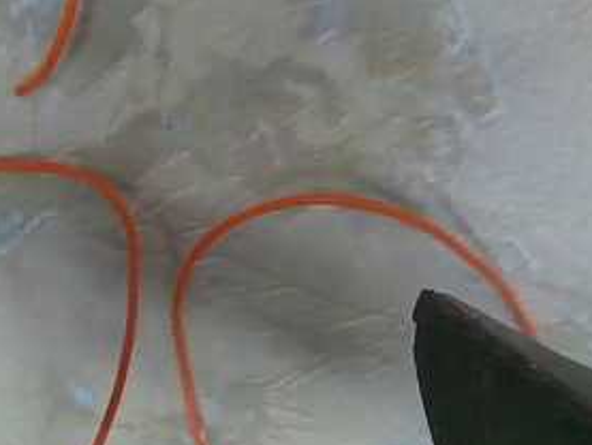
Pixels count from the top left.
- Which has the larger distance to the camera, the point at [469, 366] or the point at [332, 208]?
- The point at [332, 208]
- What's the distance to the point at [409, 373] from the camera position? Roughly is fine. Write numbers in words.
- Nineteen centimetres
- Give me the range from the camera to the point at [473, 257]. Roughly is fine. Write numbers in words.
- Eighteen centimetres
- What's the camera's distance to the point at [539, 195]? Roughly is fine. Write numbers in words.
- Seventeen centimetres
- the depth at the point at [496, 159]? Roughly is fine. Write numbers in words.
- Seventeen centimetres
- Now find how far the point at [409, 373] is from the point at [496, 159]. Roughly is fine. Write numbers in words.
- Five centimetres
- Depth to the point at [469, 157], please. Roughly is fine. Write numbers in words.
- Seventeen centimetres
